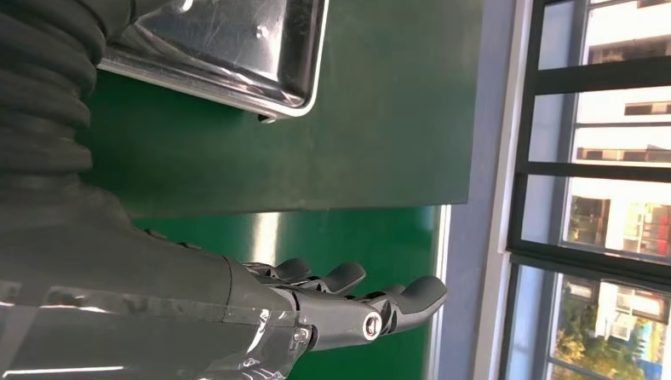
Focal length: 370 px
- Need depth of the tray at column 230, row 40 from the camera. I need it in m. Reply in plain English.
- From the lens, the tray at column 230, row 40 is about 0.232 m away.
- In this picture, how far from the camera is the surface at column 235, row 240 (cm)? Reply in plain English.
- In this image, the depth of the surface at column 235, row 240 is roughly 38.5 cm.
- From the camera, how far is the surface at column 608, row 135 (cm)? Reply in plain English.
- The surface at column 608, row 135 has a depth from the camera of 250.7 cm.
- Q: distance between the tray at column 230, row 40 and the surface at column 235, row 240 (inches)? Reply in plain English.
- The vector from the tray at column 230, row 40 to the surface at column 235, row 240 has a length of 8.5 in.
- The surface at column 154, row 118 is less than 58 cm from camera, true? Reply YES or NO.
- YES.
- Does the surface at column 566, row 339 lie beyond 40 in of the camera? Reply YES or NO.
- YES.
